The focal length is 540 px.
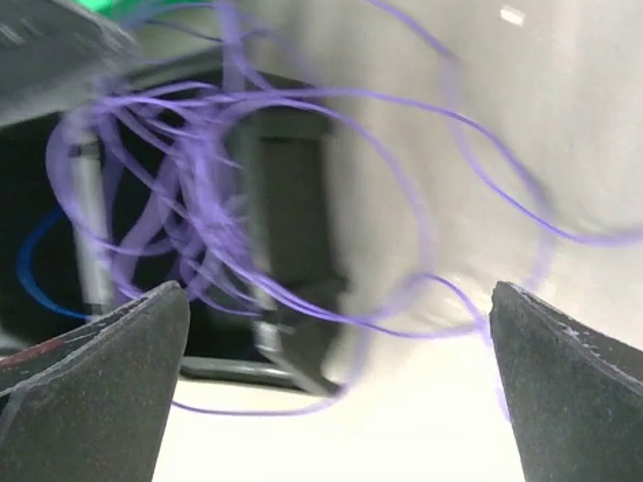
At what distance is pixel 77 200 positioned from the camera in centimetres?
30.3

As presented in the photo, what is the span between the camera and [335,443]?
0.328 metres

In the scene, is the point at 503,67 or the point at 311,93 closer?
the point at 503,67

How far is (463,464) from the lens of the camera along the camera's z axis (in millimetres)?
285

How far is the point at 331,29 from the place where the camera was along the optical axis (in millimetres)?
298

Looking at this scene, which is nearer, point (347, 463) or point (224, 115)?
point (224, 115)

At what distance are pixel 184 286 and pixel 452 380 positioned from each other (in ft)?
0.593

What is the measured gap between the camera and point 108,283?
302 mm

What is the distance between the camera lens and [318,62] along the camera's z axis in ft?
0.999

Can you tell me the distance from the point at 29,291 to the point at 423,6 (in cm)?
32.7

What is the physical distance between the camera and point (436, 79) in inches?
10.58

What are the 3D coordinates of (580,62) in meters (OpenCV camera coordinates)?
(0.118, -0.081, 0.232)

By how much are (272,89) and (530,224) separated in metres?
0.139

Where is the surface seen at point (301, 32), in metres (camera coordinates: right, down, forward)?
(-0.012, -0.122, 0.308)

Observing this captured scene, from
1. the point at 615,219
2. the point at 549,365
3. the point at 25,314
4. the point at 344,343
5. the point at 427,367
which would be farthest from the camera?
the point at 25,314

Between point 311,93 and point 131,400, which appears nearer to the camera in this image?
point 131,400

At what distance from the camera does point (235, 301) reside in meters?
0.348

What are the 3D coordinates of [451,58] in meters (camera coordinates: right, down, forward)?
(0.066, -0.092, 0.264)

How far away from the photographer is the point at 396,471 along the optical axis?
0.307 meters

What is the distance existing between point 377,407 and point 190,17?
27.3 cm

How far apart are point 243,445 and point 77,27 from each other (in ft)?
0.909

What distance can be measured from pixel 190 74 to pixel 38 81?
0.064 m

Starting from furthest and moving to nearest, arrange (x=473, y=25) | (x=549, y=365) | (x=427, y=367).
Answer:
(x=427, y=367)
(x=473, y=25)
(x=549, y=365)
